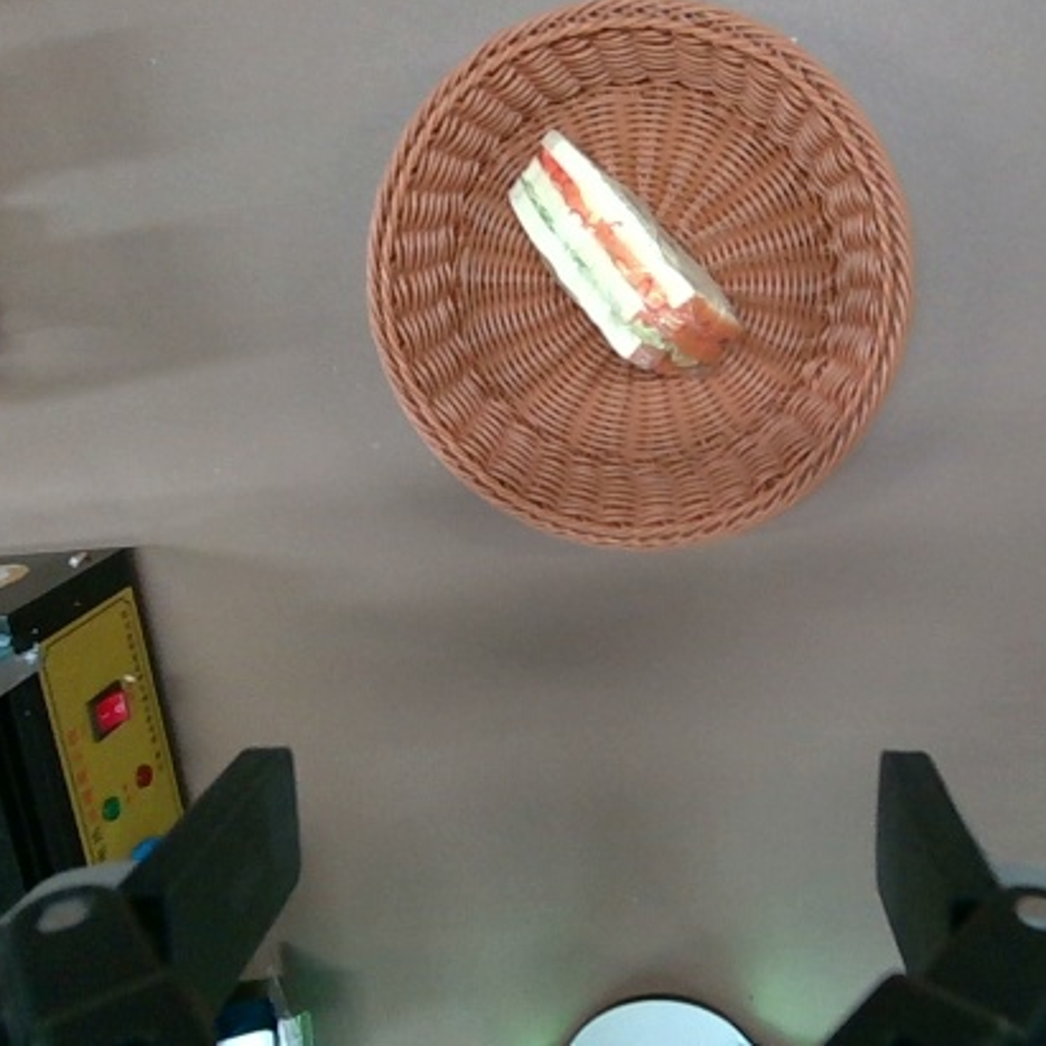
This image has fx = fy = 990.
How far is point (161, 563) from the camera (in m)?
0.64
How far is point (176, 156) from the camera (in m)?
0.58
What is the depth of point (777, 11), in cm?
55.0
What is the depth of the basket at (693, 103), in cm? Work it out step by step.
Actual size ≈ 28.9 cm
Edges: (370, 271), (909, 271)
Size in the image = 909 - 370 = 539 px
Depth = focal length × actual size / size in the image = 990 × 28.9 / 539 = 53.1 cm
